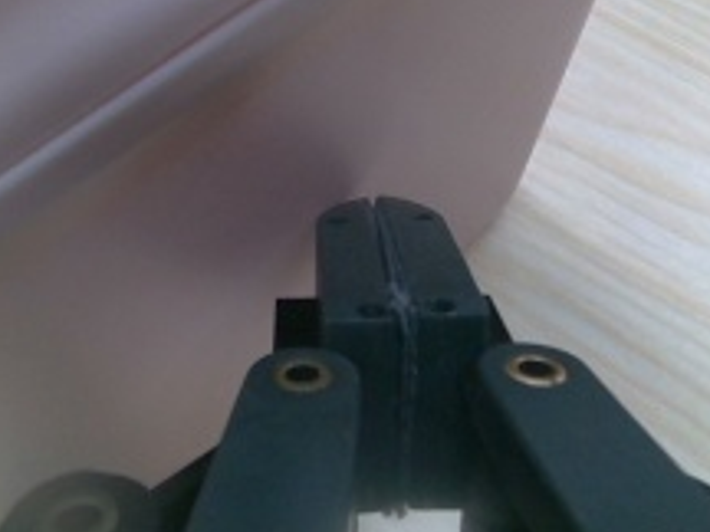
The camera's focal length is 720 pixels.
The surface at (665, 139) is more remote from the camera than the surface at (678, 376) by 0.039 m.
Comparing the surface at (547, 372) and the surface at (583, 231), the more distant object is the surface at (583, 231).
Of the surface at (622, 188) and the surface at (264, 421), the shallower in depth is the surface at (264, 421).
